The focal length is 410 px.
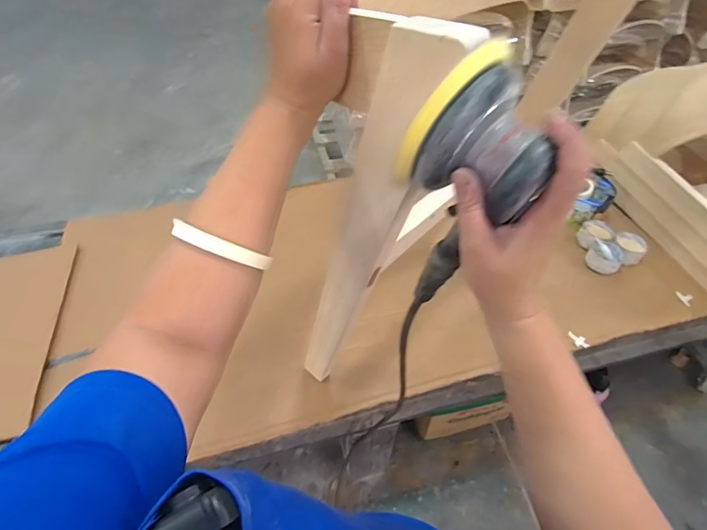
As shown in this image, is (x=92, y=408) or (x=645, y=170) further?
(x=645, y=170)

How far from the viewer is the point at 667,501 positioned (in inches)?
51.39

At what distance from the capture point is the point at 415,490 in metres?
1.364

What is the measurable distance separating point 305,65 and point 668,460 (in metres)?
1.672

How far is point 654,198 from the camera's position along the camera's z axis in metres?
1.157

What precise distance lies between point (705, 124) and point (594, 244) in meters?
0.430

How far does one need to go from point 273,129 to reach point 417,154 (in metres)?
0.130

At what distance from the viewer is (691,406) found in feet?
4.953

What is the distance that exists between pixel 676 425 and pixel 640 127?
107.8cm

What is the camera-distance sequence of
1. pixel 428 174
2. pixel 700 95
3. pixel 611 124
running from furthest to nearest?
pixel 611 124
pixel 700 95
pixel 428 174

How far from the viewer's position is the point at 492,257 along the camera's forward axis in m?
0.284

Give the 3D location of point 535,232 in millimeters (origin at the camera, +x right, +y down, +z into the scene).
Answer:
(122, -22, 274)

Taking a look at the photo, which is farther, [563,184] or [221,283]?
[221,283]

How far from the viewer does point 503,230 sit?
0.928 ft

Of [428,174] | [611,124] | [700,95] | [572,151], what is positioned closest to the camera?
[572,151]

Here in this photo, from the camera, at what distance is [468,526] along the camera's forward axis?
1.300 m

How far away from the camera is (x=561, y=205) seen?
0.852ft

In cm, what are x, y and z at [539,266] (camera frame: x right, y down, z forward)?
(13.1, 0.1, 28.6)

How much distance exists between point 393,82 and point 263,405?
677 millimetres

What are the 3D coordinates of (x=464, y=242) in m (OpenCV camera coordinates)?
(0.078, -0.016, 0.288)

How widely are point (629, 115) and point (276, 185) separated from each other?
132.6cm

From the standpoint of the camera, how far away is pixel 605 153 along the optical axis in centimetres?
121.6
